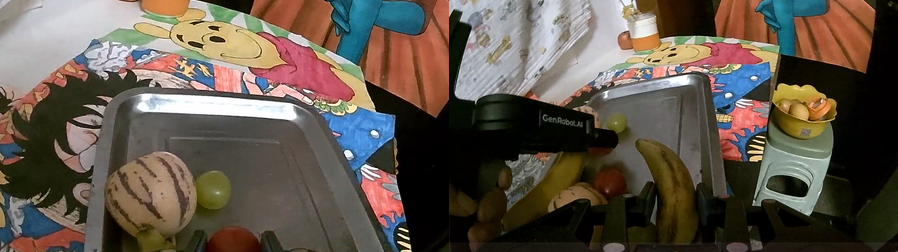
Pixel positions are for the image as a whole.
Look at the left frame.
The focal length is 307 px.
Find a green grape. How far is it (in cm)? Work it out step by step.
Location: (214, 190)
Edges: (211, 170), (216, 210)
Size in the image = √((216 - 211)² + (210 - 170)²) = 40 px
Physical size ≈ 2.6 cm
Depth = focal length × physical size / size in the image = 307 × 2.6 / 40 = 20.0 cm
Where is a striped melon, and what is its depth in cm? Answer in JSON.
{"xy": [151, 195], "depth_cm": 15.3}
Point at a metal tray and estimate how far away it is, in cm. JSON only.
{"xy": [214, 100], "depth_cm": 28.2}
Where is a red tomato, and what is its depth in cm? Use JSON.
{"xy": [232, 250], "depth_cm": 13.6}
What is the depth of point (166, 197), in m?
0.155
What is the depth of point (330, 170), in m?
0.258
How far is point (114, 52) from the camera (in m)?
0.319
